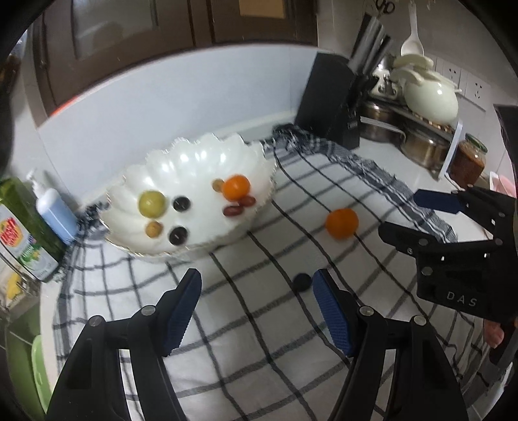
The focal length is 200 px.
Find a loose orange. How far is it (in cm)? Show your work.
Location: (342, 223)
Opposite edges: (340, 208), (343, 240)
Apparent size = sqrt((343 - 340)**2 + (240 - 208)**2) = 32 px
Actual size ~ 4.2 cm
Depth = focal length * actual size / apparent size = 200 * 4.2 / 32 = 26.2 cm
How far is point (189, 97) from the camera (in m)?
0.331
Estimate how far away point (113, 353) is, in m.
0.053
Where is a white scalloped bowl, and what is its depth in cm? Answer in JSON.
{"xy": [201, 142], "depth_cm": 36.8}
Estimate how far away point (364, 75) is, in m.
0.257
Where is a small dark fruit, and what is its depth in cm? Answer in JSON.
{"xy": [302, 281], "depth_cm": 21.4}
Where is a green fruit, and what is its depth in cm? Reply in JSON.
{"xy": [152, 203], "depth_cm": 27.8}
